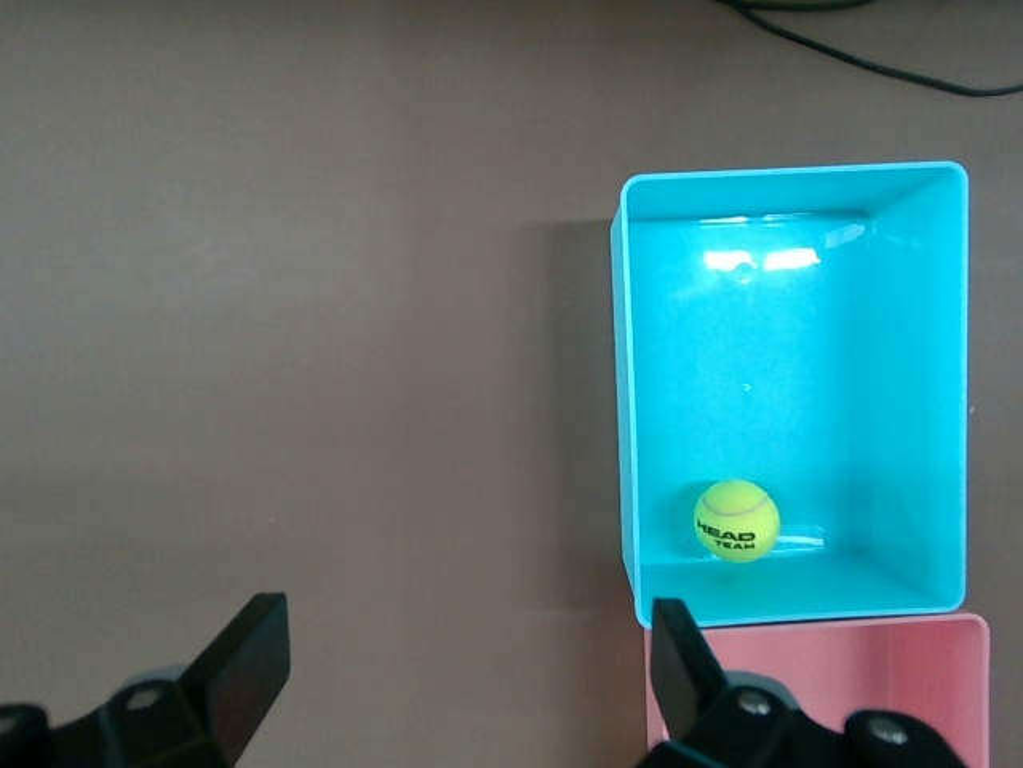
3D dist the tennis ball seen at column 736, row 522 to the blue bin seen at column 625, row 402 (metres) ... 0.134
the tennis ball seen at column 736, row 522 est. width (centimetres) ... 6.5
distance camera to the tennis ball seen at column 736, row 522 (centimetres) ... 48.3
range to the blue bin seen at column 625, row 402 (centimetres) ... 45.7
